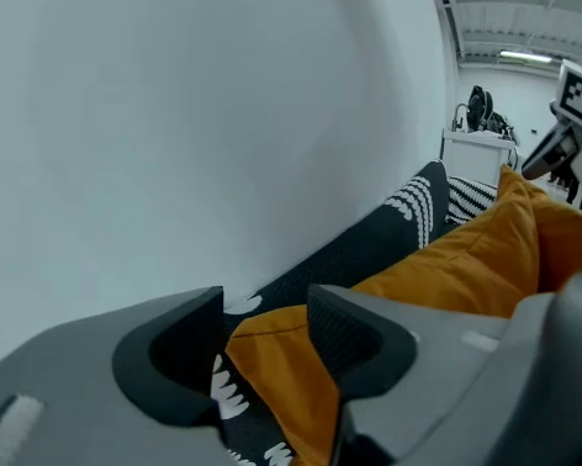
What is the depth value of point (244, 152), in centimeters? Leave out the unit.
15.8
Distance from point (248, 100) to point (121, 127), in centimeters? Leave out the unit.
10.9
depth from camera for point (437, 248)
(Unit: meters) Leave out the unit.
0.215
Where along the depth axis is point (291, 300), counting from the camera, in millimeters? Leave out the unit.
208
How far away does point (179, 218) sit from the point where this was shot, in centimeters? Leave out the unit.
14.1
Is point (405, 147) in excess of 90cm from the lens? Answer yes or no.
No.
